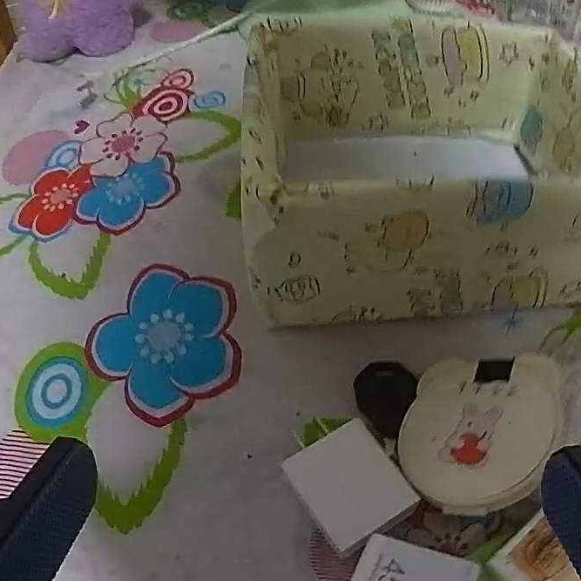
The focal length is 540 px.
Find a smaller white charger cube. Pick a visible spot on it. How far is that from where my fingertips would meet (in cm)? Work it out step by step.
Where the fingertips would meet: at (315, 427), depth ≈ 13.1 cm
Smaller white charger cube: at (346, 479), depth ≈ 20.8 cm
Ahead = object depth − fingertip depth = 20.8 − 13.1 = 7.7 cm
Right of the fingertips ≈ 1.2 cm
Down from the fingertips ≈ 4.3 cm
Straight-line distance = √(ahead² + right² + down²) = √(7.7² + 1.2² + 4.3²) = 8.9 cm
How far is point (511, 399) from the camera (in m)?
0.222
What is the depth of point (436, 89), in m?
0.325
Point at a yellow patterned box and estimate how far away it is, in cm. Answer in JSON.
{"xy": [550, 235], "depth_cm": 22.6}
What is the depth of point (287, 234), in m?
0.211
